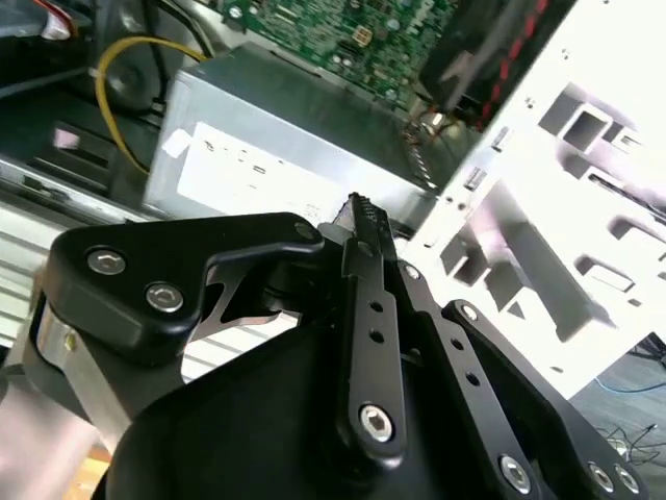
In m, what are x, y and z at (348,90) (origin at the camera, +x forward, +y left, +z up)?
(0.335, -0.013, 0.127)

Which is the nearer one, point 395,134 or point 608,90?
point 395,134

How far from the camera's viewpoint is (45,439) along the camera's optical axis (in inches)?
15.13

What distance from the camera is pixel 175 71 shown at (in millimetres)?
334

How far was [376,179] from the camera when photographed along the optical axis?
0.214m

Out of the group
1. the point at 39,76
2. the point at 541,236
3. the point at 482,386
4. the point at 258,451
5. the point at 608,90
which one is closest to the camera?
the point at 258,451

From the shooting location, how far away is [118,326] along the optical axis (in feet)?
0.231

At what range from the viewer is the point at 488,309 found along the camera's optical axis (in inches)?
17.90

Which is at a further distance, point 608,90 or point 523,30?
point 608,90

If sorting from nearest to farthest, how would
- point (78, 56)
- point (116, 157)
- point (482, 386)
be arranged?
point (482, 386)
point (116, 157)
point (78, 56)

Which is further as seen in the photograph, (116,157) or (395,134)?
(395,134)

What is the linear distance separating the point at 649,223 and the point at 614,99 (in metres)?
0.131

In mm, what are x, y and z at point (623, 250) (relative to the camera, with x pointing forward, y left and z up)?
(402, -288, -4)

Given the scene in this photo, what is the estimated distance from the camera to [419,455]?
0.234 feet

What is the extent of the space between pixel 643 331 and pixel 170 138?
1.738 feet

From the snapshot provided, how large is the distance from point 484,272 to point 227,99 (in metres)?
0.277

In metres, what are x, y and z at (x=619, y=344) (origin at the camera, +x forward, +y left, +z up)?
(0.475, -0.336, -0.114)

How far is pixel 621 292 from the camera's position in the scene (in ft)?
1.374

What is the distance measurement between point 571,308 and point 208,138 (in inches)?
10.58

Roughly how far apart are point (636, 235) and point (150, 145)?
439mm

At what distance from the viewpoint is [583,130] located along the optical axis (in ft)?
1.048

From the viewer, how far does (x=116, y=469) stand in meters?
0.054

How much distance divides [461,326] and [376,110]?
0.253 m
